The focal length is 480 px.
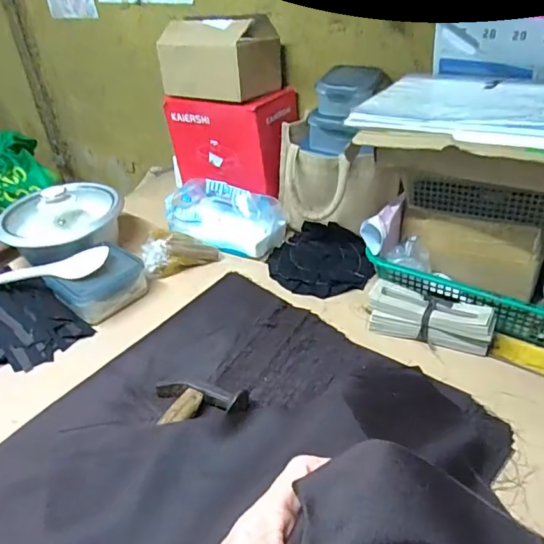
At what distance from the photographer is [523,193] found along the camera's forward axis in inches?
23.90

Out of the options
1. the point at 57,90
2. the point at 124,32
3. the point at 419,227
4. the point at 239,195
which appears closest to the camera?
the point at 419,227

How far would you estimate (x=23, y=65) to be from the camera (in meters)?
1.357

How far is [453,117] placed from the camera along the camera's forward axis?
595 mm

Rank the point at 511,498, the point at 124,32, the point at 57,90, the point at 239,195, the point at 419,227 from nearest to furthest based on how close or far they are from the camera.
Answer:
the point at 511,498
the point at 419,227
the point at 239,195
the point at 124,32
the point at 57,90

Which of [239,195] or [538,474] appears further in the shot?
[239,195]

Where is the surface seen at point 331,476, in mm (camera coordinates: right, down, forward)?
(28, 97, 225)

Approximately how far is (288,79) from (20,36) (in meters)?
0.861

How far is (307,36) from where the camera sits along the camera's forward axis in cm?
87.9

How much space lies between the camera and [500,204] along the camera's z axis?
0.634 meters

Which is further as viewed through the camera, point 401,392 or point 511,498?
point 401,392

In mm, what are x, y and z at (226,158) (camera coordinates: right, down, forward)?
(-91, -230, 963)

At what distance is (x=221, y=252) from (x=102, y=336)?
0.845 ft

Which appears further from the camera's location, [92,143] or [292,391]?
[92,143]

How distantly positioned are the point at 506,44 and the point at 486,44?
0.083 feet

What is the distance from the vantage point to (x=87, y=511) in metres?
0.462

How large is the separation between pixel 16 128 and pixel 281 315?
1276mm

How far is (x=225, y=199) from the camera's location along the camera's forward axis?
0.884 m

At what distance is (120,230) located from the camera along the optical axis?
0.946m

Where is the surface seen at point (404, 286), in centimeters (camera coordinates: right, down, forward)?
(19.6, 2.1, 70.4)

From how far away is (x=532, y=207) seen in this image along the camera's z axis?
0.611m

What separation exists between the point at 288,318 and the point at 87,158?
1065 millimetres

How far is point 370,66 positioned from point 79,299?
2.044 feet
